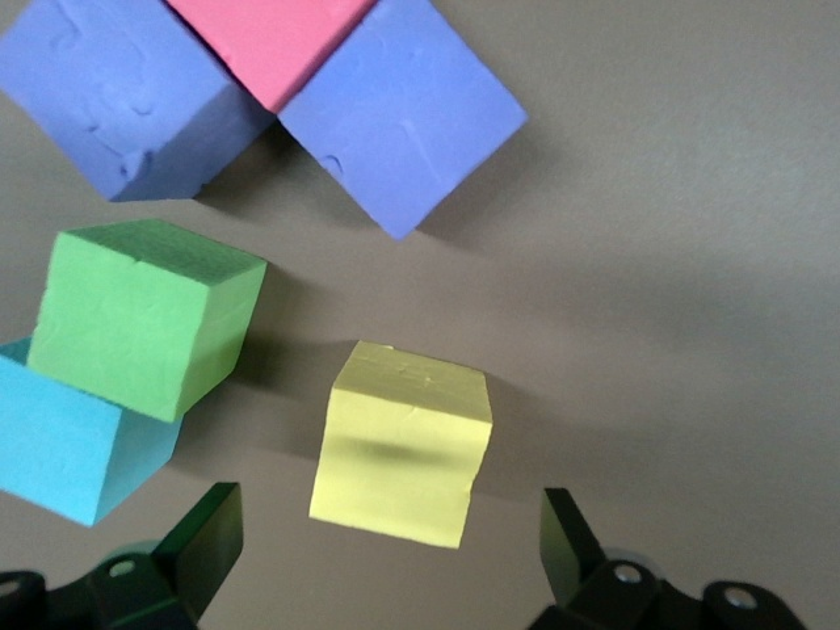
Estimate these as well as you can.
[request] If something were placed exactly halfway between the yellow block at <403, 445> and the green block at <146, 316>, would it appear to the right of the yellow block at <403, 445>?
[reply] no
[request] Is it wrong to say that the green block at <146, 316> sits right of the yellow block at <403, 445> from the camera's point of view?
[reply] yes
